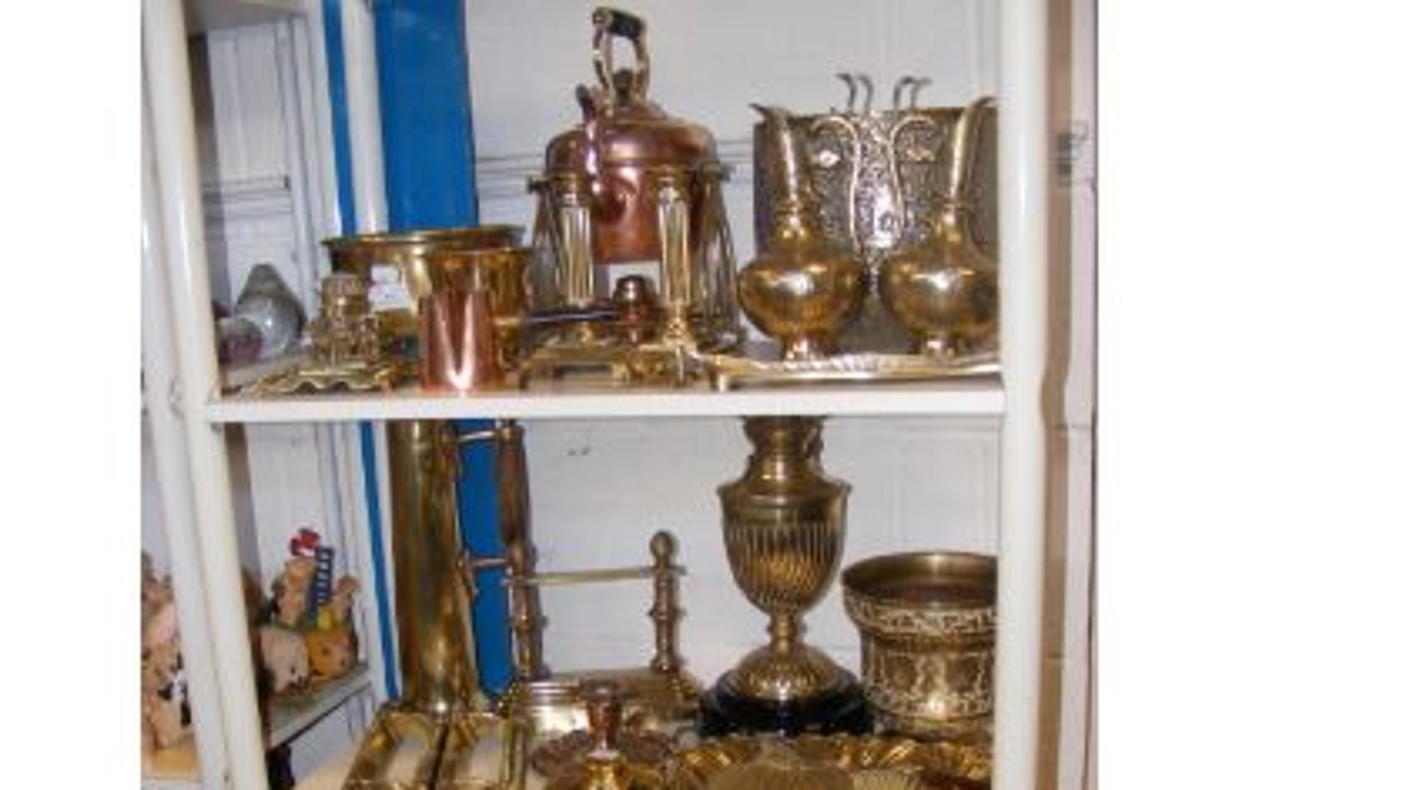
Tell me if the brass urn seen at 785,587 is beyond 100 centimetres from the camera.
yep

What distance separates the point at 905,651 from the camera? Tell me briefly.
Looking through the camera, the point at 905,651 is about 200 centimetres away.

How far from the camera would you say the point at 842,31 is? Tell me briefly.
The point at 842,31 appears at a camera distance of 206 centimetres.

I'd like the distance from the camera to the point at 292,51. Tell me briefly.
The distance from the camera to the point at 292,51 is 225 centimetres.

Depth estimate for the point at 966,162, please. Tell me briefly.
From where the picture was taken, the point at 966,162 is about 181 centimetres away.

